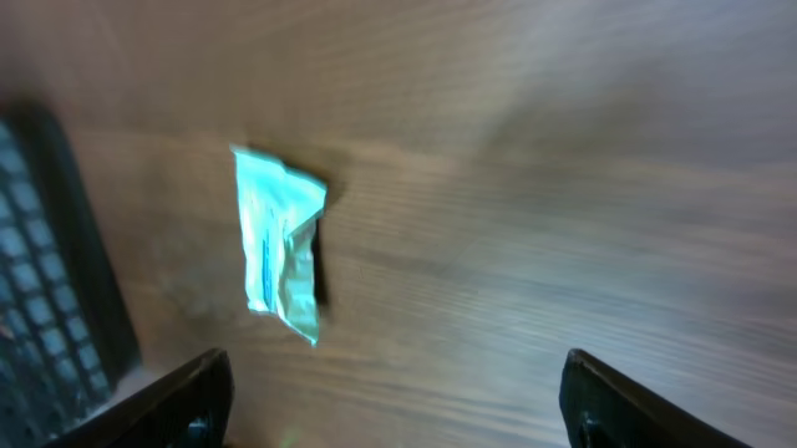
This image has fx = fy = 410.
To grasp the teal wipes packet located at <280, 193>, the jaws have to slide left.
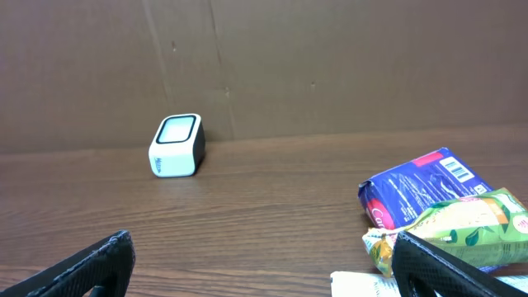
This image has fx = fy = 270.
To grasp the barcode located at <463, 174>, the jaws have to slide right.
